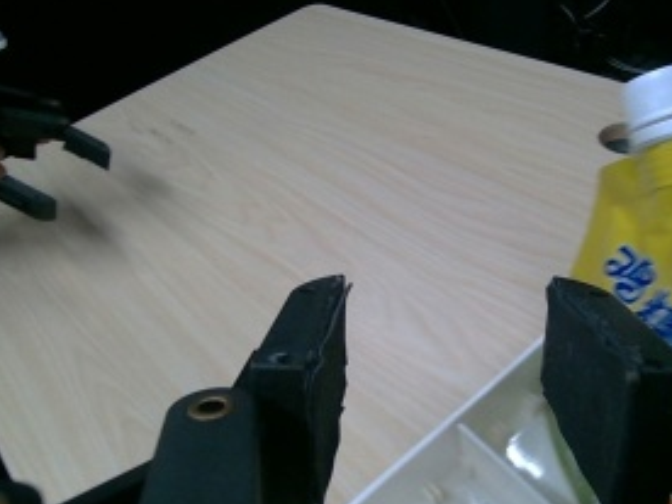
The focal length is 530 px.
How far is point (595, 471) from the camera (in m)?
0.079
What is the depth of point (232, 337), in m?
0.381
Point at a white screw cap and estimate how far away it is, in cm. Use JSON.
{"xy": [661, 101], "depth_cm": 16.2}
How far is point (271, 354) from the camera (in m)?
0.073
